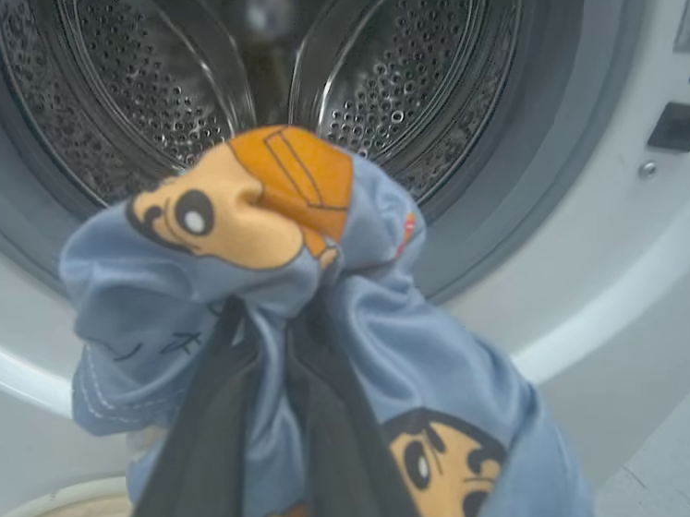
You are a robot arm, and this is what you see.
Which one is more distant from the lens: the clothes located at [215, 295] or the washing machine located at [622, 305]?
Farther: the washing machine
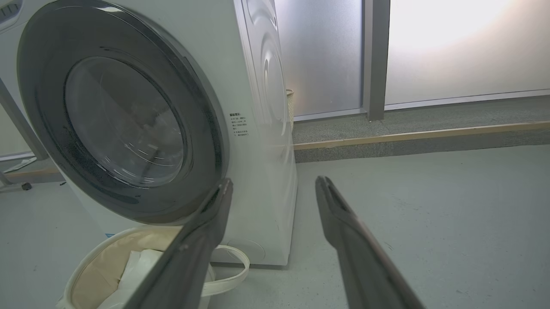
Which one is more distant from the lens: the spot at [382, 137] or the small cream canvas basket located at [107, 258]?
Farther: the spot at [382, 137]
